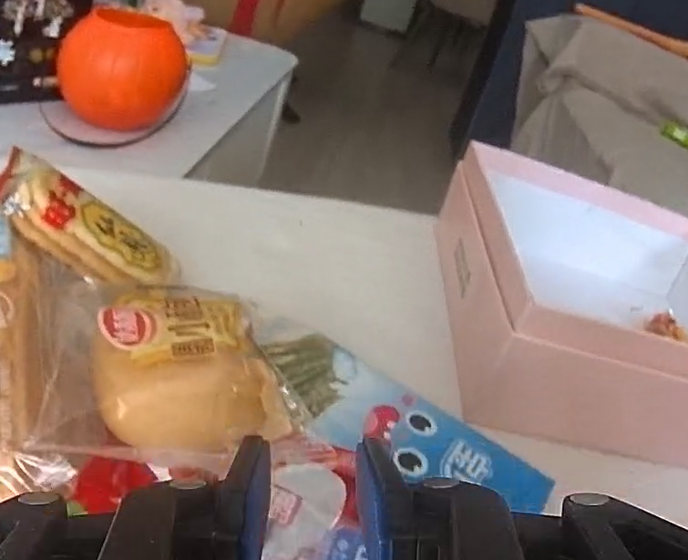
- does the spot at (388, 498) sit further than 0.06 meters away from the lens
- Yes.
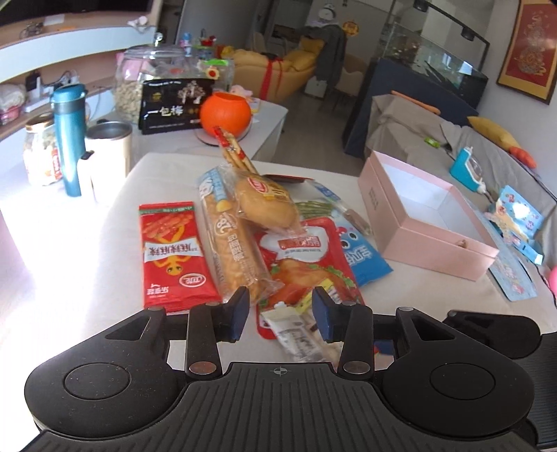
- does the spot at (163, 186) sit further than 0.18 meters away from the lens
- Yes.
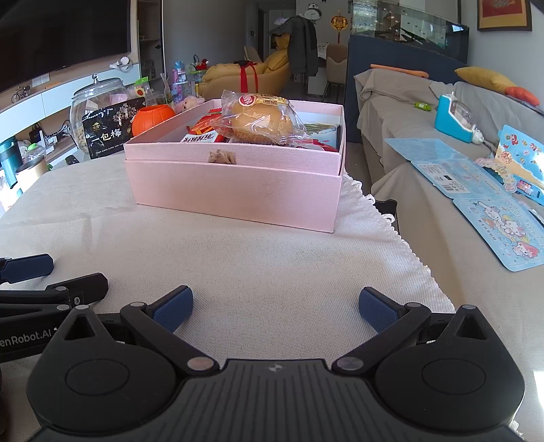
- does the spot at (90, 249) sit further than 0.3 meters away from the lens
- No.
